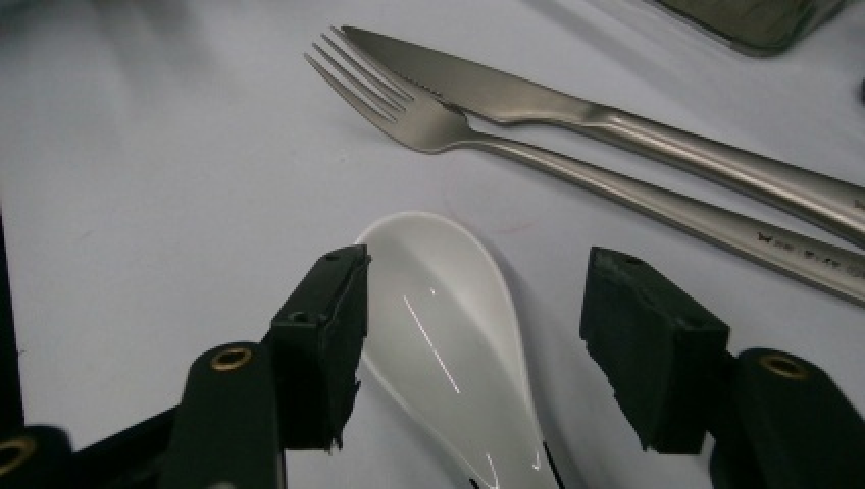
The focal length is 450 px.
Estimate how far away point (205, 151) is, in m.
0.185
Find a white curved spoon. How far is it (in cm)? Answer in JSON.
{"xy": [443, 349], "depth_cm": 10.4}
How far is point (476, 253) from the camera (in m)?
0.122
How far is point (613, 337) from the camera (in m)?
0.083
